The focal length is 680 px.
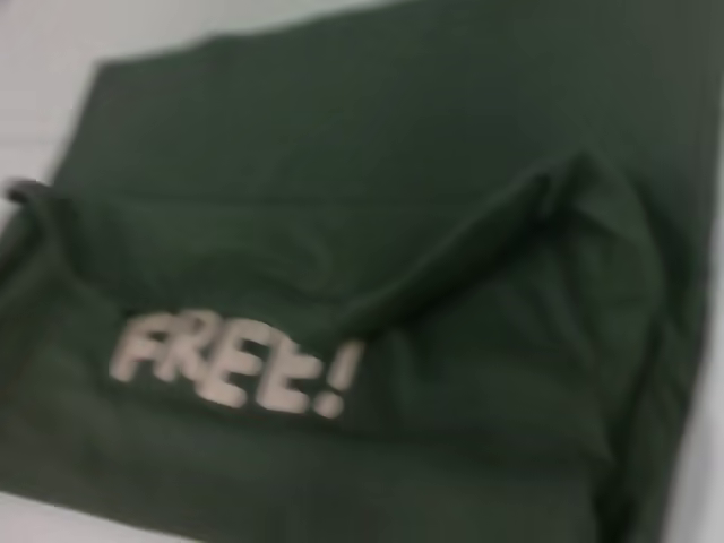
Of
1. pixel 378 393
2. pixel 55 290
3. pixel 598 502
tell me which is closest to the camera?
pixel 598 502

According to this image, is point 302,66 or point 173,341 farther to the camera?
point 302,66

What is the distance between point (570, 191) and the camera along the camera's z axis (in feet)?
1.200

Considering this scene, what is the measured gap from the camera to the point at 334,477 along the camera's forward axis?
1.133 feet

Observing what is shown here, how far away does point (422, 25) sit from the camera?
1.630 ft

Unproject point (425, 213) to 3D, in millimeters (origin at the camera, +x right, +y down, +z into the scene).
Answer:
(34, -36, 406)

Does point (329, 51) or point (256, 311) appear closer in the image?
point (256, 311)

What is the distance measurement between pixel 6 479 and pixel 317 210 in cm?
25.9

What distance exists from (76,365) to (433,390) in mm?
258

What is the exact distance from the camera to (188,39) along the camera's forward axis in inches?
24.67

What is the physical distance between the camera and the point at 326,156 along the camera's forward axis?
46.9cm

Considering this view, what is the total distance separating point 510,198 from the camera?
1.159 feet

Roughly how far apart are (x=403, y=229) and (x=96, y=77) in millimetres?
410

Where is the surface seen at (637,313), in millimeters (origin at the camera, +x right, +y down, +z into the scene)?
(126, 19, 322)

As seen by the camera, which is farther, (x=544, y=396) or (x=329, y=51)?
(x=329, y=51)

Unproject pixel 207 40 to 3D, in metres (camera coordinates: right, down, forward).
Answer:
(-0.143, -0.206, 0.611)

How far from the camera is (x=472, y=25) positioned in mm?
474

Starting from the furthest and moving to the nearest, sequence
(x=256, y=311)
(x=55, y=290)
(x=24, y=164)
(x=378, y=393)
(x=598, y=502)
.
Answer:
(x=24, y=164) → (x=55, y=290) → (x=256, y=311) → (x=378, y=393) → (x=598, y=502)

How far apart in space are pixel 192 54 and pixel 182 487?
1.273 feet

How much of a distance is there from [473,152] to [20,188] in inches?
16.11

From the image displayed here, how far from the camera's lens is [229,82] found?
56.3 centimetres

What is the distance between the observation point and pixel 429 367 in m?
0.354

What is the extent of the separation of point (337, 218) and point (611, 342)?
0.186 metres
